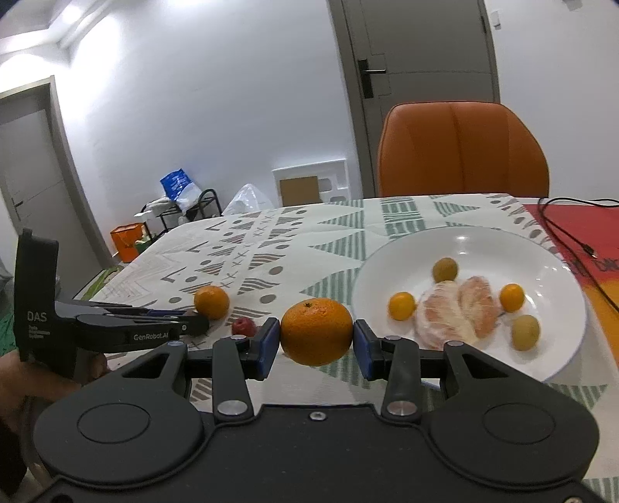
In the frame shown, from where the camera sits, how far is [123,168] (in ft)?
6.425

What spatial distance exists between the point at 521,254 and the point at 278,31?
172.0 centimetres

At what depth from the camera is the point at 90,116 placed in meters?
1.742

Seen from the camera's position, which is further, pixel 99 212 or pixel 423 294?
pixel 99 212

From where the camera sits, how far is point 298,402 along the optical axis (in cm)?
19.2

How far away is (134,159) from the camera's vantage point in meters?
1.901

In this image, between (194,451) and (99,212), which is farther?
(99,212)

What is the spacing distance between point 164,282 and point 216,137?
1.625m

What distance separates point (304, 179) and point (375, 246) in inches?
56.47

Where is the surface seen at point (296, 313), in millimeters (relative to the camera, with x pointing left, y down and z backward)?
(10, 28, -136)

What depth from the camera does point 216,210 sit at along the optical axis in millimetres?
1957

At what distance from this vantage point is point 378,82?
1363 mm

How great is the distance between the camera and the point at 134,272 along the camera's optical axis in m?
0.442

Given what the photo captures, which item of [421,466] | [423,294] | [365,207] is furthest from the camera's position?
[365,207]

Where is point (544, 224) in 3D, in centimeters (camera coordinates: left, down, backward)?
(-33.6, -4.6, -33.0)

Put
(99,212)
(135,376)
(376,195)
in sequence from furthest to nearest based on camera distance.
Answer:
(99,212), (376,195), (135,376)

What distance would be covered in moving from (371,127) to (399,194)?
41.73 inches

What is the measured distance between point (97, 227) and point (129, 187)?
598mm

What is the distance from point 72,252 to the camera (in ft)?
6.489

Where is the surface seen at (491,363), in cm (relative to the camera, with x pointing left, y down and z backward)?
(-5.2, 3.2, -7.1)

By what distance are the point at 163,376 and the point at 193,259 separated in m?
0.394

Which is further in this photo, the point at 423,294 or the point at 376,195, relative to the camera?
the point at 376,195

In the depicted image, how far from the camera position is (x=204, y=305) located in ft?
0.927
